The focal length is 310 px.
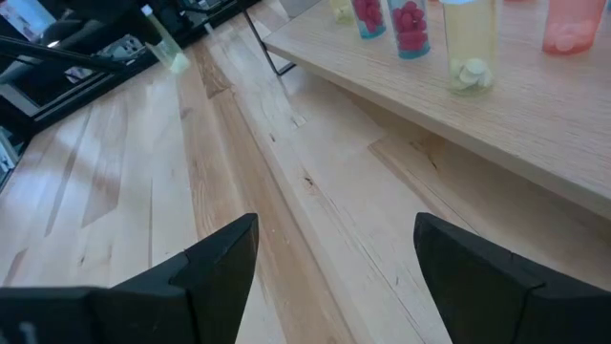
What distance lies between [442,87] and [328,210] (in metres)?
0.111

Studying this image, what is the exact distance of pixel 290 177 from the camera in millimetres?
262

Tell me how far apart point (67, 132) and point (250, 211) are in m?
0.509

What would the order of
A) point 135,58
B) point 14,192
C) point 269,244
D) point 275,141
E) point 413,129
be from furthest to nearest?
point 135,58 → point 14,192 → point 275,141 → point 413,129 → point 269,244

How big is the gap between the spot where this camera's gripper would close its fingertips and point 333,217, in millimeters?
111

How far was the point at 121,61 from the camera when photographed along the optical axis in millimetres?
632

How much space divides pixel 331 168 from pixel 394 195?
0.195ft

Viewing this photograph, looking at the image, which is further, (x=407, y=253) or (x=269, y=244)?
(x=269, y=244)

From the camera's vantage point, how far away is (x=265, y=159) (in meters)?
0.291

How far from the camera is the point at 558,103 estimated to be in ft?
0.504

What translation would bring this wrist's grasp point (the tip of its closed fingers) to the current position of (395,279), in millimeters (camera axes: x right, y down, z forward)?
(39, 41, 66)

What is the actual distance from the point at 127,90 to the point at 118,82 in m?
0.067

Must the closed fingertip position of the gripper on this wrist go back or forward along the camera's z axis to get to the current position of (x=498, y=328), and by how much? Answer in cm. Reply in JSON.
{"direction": "back", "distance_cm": 4.4}

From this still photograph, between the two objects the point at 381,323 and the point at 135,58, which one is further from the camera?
the point at 135,58

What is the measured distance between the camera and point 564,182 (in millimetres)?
130

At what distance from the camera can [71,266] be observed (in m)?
0.296

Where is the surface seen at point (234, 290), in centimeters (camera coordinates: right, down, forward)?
(-2.0, 3.1, 8.2)

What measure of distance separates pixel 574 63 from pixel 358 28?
178 millimetres

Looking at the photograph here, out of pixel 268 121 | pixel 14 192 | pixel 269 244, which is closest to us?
pixel 269 244

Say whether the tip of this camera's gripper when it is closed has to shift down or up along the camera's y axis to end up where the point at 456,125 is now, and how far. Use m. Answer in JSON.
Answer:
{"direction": "up", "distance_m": 0.045}

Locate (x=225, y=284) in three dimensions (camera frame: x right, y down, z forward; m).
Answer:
(-0.020, 0.027, 0.076)

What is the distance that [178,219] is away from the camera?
0.927ft

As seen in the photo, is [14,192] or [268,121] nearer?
[268,121]

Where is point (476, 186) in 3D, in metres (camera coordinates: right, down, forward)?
(0.105, 0.008, 0.193)

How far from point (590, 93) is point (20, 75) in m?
1.156

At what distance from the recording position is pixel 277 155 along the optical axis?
0.948ft

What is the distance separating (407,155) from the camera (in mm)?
231
